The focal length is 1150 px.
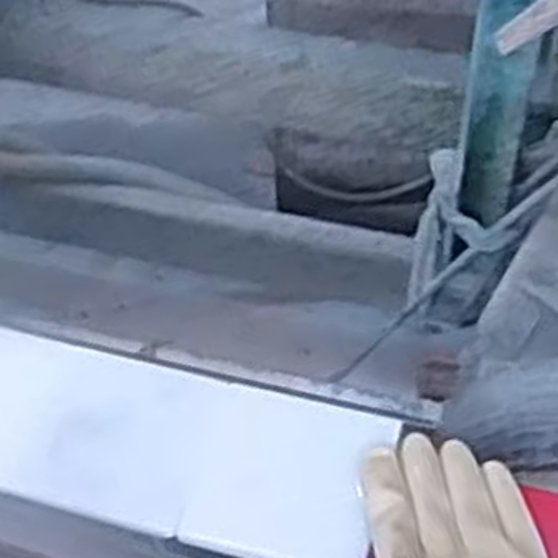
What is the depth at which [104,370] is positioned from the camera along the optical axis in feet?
2.223

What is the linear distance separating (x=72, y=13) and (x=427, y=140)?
0.428 metres

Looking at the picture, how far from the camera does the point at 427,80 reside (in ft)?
4.107

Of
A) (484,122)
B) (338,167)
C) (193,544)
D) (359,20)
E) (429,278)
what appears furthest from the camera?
(338,167)

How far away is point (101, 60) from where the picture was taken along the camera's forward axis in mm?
1397

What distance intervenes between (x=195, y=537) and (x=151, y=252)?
105.0 cm

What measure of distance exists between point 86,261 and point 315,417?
1088mm

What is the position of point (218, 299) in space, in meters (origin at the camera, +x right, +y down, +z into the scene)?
(-0.089, 0.030, 1.685)

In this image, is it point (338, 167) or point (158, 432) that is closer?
point (158, 432)

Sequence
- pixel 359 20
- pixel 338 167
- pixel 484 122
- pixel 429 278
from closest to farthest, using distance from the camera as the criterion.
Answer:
pixel 484 122, pixel 429 278, pixel 359 20, pixel 338 167

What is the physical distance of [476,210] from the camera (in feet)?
3.754

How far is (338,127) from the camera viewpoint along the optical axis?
1.332 m

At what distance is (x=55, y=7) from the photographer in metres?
1.323

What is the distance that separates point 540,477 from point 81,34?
34.62 inches

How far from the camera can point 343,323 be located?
5.309ft

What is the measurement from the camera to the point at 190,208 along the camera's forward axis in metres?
1.572

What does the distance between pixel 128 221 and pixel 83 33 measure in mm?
331

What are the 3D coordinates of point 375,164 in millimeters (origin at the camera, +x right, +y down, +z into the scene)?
(141, -165, 1723)

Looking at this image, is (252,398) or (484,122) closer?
(252,398)

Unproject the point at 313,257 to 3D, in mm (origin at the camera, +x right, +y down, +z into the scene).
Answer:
(46, -28, 1542)

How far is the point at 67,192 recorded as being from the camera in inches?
63.67

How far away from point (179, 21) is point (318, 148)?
16.88 inches

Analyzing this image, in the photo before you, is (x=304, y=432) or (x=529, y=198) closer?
(x=304, y=432)
